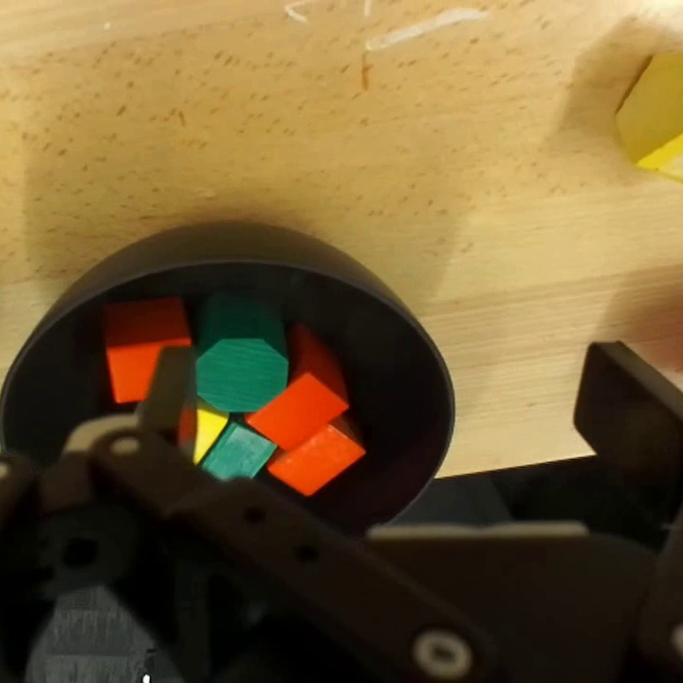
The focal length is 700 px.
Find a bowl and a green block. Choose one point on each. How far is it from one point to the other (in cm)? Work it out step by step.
Bowl: pixel (406, 392), depth ~ 28.9 cm
Green block: pixel (241, 330), depth ~ 26.5 cm
Gap across the image ~ 7.2 cm
Depth gap = 28.9 - 26.5 = 2.4 cm
Distance = sqrt(gap across the image**2 + depth gap**2) = sqrt(7.2**2 + 2.4**2) = 7.6 cm
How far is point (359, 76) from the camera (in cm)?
24.7
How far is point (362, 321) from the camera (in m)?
0.290
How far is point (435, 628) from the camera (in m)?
0.068
